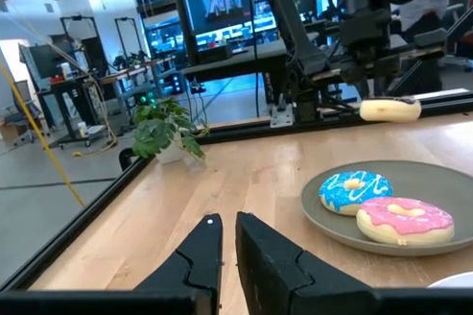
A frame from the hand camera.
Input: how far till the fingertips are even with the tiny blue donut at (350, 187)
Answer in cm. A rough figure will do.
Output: 26
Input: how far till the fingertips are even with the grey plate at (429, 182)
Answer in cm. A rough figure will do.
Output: 27
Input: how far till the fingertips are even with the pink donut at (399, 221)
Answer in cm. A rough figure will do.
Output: 17
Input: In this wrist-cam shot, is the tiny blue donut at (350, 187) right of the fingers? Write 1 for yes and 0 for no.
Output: 1
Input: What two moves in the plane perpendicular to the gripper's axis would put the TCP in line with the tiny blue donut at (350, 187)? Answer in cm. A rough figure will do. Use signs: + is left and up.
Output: -18, -10
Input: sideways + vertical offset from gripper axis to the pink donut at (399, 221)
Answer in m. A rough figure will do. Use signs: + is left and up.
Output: -0.19, -0.10
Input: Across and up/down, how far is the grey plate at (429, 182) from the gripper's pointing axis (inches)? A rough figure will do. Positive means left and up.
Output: -11, -4
